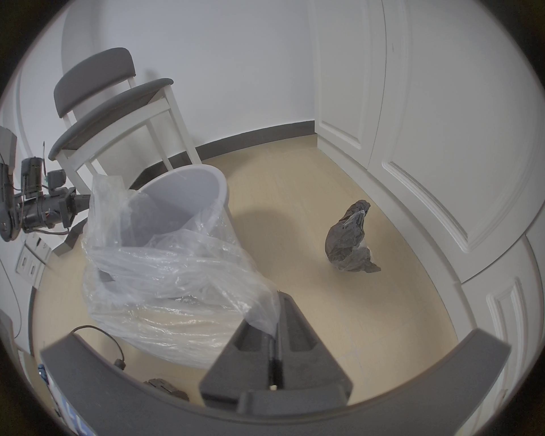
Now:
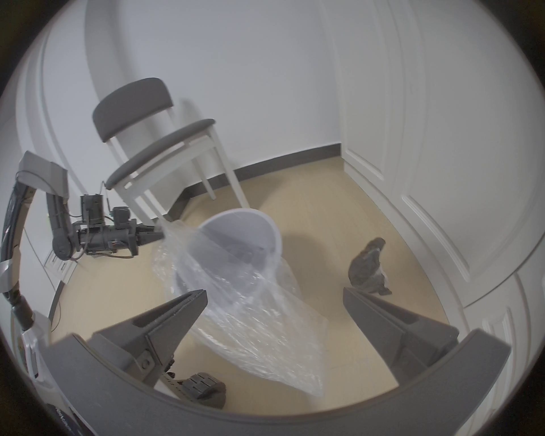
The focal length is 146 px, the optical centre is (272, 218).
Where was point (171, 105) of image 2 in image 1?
[133, 74]
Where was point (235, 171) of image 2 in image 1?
[197, 148]
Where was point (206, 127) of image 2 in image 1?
[161, 87]
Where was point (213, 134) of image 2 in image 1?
[169, 96]
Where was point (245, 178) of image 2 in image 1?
[210, 156]
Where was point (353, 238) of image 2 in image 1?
[328, 212]
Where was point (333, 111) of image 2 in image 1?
[307, 87]
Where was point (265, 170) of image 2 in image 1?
[232, 147]
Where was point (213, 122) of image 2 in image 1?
[170, 82]
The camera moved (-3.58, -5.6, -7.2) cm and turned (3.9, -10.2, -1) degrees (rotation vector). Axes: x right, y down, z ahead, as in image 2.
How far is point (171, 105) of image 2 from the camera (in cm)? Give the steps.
Match in image 1: (133, 74)
Lens distortion: too large to triangulate
Estimated depth ≈ 51.5 cm
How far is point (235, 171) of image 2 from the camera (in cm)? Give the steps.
Match in image 1: (197, 148)
Lens distortion: too large to triangulate
Estimated depth ≈ 94.0 cm
